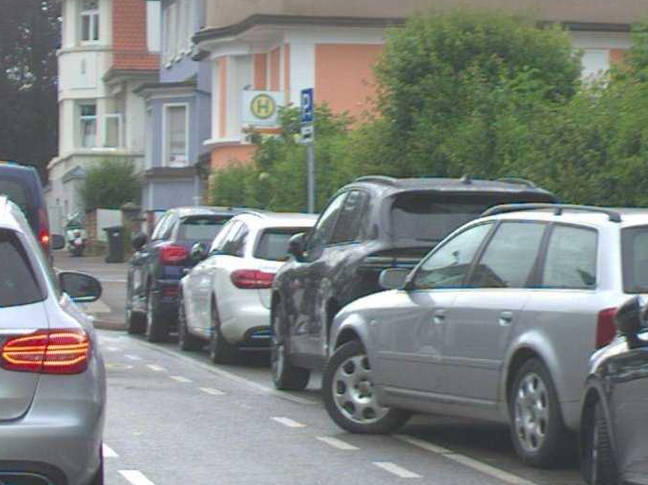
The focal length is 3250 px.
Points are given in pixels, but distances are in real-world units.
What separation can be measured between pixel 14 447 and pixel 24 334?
16.8 inches

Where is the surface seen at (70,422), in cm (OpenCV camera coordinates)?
(-96, 68, 1236)

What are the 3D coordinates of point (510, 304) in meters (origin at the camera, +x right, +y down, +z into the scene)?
(1.09, 0.36, 18.90)

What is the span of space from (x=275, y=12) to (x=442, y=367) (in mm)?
52137

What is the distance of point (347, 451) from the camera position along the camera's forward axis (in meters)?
17.9

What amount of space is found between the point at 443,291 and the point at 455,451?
6.49 feet

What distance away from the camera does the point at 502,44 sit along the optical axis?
131ft

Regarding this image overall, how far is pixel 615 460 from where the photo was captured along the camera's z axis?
1498 centimetres

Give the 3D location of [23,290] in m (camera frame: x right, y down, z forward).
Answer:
(-1.14, 0.18, 12.41)

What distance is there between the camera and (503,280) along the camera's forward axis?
1918 cm

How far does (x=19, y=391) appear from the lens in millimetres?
12399

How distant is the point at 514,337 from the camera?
18654 millimetres

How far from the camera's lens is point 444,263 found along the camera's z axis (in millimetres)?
20075

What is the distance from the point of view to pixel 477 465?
16891 mm

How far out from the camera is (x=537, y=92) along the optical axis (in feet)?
110
